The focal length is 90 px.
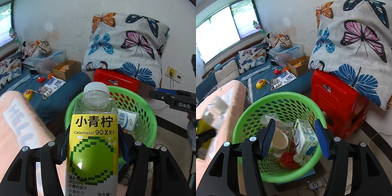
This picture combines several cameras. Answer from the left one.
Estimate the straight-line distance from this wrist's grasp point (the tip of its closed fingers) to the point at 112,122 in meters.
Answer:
0.044

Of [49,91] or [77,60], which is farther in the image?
[77,60]

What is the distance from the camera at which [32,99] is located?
68.6 centimetres

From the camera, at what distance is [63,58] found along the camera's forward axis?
97.1cm

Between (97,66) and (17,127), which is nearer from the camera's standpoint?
(17,127)

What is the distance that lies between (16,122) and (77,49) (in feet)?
2.957

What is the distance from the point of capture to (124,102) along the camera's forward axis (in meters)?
0.360

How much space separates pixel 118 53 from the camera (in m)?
0.501

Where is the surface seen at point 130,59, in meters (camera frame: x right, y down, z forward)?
(0.183, -0.218, 0.470)

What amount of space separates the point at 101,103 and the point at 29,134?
0.223 meters

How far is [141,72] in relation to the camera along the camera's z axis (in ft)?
1.491

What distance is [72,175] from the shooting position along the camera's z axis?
6.2 centimetres

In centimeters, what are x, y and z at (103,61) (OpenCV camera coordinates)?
(3.6, -22.5, 54.0)

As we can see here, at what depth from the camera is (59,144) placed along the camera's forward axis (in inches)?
2.89

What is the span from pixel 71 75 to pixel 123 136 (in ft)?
3.004

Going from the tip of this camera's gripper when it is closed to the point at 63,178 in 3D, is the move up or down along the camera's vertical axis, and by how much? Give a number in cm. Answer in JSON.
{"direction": "down", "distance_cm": 12.0}

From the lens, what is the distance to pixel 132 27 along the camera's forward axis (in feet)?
1.283

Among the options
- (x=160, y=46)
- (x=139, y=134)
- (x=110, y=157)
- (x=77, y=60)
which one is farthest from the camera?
(x=77, y=60)

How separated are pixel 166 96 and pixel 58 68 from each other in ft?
3.461

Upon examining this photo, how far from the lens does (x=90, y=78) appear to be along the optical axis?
3.344ft

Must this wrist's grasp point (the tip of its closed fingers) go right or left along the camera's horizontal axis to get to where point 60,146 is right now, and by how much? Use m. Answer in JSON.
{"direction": "left", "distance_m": 0.027}

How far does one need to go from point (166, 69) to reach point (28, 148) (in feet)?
2.777

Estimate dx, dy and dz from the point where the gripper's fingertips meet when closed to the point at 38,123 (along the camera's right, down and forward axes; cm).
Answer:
(-16.8, 3.1, 9.3)

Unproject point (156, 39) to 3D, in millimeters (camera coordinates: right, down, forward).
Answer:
(363, -360, 402)

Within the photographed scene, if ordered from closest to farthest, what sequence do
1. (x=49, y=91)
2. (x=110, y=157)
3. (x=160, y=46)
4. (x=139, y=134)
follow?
(x=110, y=157) < (x=139, y=134) < (x=160, y=46) < (x=49, y=91)

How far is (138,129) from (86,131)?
294 millimetres
